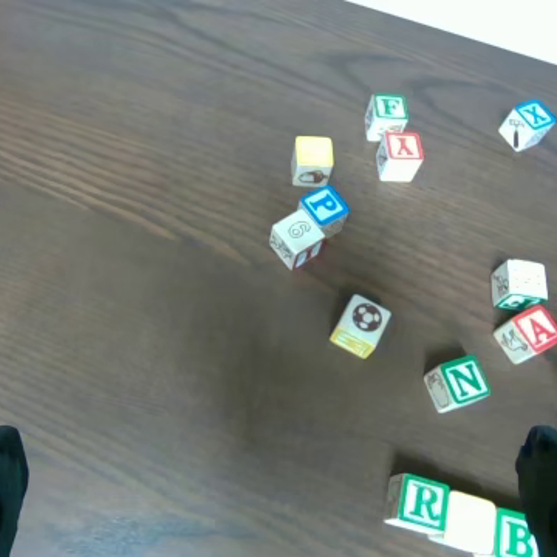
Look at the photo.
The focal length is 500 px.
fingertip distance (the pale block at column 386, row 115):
404 mm
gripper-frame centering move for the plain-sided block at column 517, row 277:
Right by 190 mm, down by 95 mm
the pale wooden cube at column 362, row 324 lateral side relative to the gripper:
Right
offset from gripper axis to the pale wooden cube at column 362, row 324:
Right by 67 mm, down by 112 mm
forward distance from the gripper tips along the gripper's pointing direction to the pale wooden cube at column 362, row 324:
233 mm
